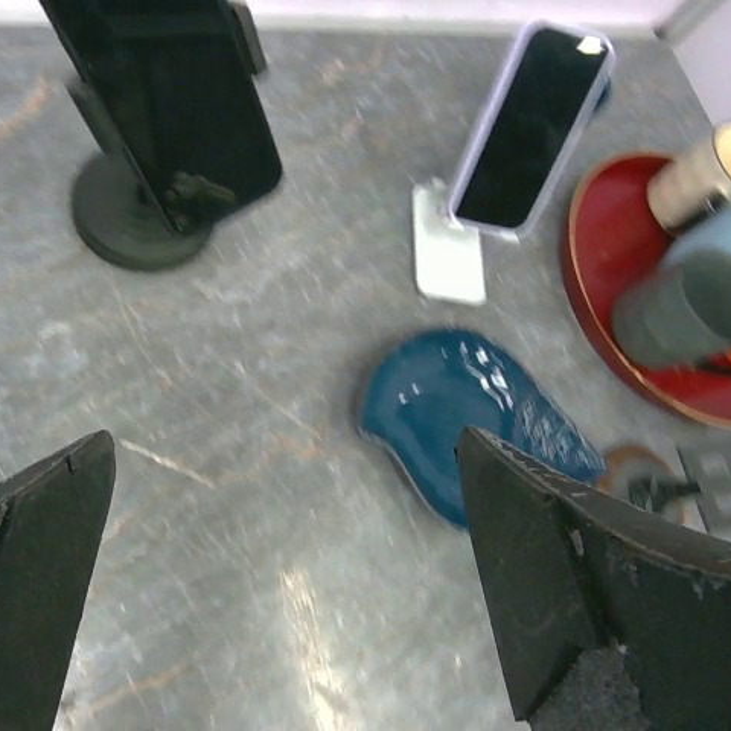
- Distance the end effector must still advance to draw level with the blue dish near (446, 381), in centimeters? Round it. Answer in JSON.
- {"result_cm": 22}
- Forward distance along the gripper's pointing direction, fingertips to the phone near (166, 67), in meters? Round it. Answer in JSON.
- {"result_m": 0.21}
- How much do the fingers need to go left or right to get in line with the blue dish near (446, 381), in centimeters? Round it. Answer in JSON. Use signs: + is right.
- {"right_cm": 13}
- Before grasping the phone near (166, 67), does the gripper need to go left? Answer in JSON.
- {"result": true}
